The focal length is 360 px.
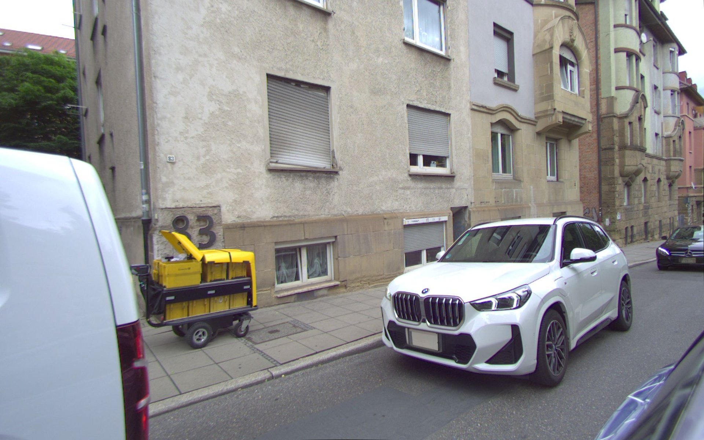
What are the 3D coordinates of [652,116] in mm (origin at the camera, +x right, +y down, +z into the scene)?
(20867, -6552, 24851)

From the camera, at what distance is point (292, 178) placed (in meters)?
7.01

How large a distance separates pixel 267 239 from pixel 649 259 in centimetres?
1544

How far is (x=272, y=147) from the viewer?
6.86 metres

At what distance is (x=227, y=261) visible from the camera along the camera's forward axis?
5.04m

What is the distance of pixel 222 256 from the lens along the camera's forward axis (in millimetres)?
4986

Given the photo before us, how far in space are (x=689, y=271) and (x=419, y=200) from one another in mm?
8451

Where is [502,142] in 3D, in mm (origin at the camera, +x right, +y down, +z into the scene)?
(5713, -2600, 13373)

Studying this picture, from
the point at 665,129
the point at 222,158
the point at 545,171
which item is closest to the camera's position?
the point at 222,158

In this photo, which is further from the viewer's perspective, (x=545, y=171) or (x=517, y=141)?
(x=545, y=171)

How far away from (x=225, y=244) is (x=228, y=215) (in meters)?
1.38

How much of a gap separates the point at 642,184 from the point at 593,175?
5.25 m

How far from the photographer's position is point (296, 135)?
282 inches

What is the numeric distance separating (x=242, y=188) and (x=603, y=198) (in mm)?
21060

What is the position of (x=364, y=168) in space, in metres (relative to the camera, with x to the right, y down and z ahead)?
(0.38, -1.03, 8.20)

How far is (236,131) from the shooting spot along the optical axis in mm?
6317

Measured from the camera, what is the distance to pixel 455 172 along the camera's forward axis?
10.3 meters

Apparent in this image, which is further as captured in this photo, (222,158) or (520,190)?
(520,190)

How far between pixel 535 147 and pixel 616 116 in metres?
9.71

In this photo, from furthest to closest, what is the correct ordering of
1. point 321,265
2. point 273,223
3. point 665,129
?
point 665,129, point 321,265, point 273,223

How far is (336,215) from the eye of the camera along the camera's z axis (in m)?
7.60

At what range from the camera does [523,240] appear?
6.13 metres

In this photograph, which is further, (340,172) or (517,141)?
(517,141)
